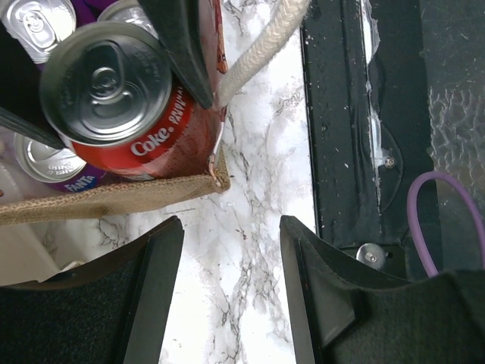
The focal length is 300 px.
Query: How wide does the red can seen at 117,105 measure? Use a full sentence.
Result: To fit around the red can seen at 117,105, the fingers should spread 0.052 metres.
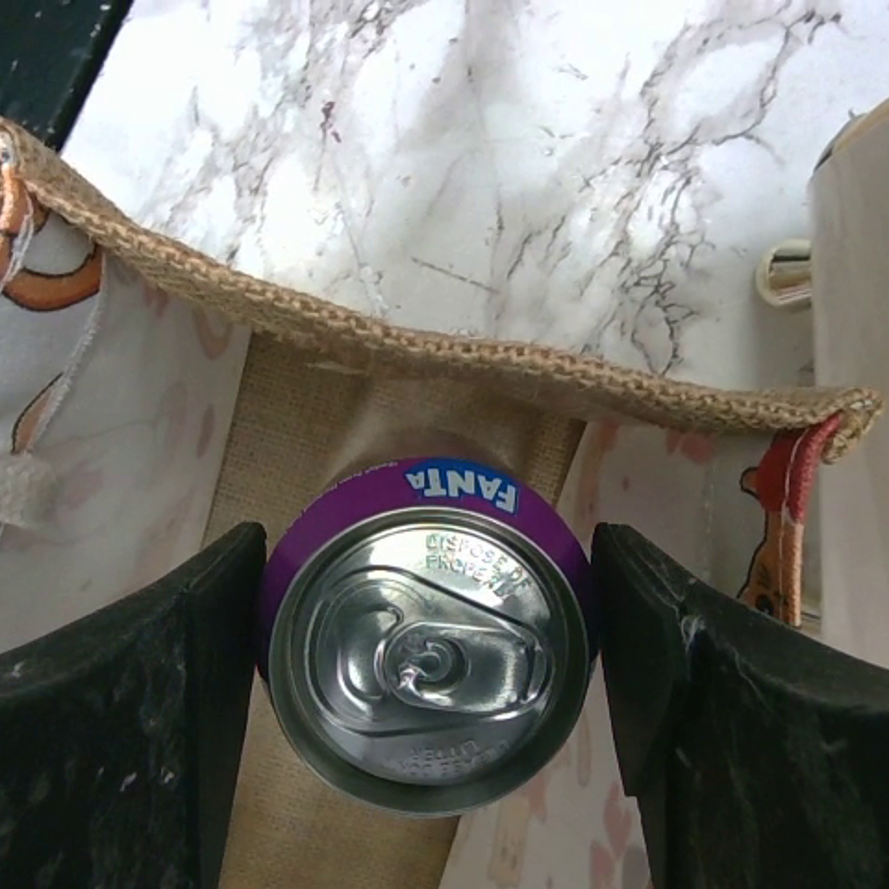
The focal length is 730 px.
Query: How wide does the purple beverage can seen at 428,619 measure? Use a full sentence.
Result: To fit around the purple beverage can seen at 428,619, the fingers should spread 0.057 metres.
